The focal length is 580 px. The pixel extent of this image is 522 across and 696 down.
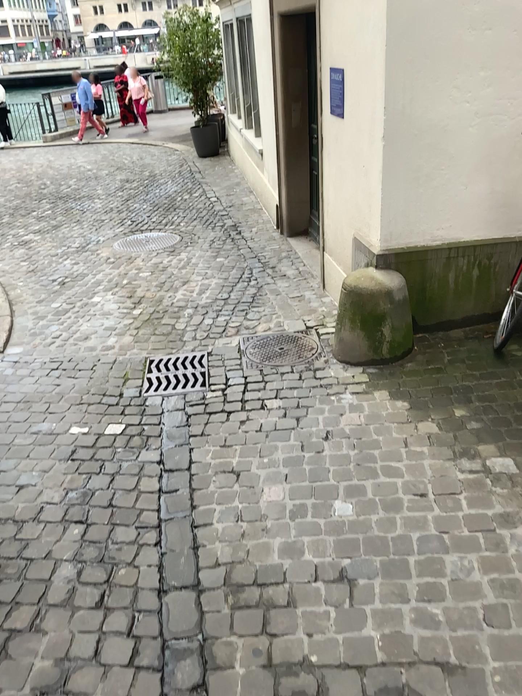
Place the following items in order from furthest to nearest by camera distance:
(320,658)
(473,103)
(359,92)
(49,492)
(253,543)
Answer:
(359,92)
(473,103)
(49,492)
(253,543)
(320,658)

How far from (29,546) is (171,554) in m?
0.54

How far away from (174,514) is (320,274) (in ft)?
9.58

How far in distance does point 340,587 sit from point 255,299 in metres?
2.83

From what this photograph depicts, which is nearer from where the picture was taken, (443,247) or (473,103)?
(473,103)

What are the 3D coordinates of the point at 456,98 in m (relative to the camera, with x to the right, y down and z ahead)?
(1.01, -1.24, 2.97)

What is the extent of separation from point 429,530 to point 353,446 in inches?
23.6

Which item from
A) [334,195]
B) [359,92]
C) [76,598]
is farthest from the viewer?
[334,195]

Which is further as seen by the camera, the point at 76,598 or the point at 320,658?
the point at 76,598

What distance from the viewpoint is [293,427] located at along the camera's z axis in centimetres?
280

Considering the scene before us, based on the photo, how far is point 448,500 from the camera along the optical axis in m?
2.19

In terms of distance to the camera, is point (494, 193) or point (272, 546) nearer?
point (272, 546)

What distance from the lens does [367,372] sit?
10.6ft

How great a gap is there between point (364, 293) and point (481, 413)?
2.97ft

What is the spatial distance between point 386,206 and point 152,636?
239 centimetres

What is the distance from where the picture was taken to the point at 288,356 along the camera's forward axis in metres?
3.55

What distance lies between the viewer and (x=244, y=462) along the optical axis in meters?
2.57

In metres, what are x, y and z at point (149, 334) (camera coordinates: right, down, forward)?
(-0.76, -0.04, 3.98)

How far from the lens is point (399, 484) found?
7.56 feet

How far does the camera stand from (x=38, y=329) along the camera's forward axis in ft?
13.4

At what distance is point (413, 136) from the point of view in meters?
3.02

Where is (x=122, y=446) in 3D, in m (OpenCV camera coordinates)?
(-0.66, 0.50, 2.77)

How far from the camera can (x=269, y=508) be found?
2258mm
